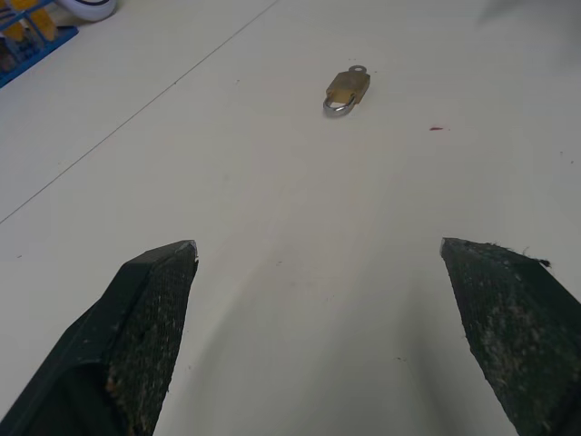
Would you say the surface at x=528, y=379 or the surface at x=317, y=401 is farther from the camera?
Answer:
the surface at x=317, y=401
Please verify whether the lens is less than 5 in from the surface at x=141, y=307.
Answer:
yep
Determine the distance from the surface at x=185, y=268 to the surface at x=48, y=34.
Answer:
19.8 in
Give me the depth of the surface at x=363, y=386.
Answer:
5.0 in
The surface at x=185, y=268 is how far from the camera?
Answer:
3.7 in
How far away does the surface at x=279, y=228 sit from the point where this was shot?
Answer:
7.2 in
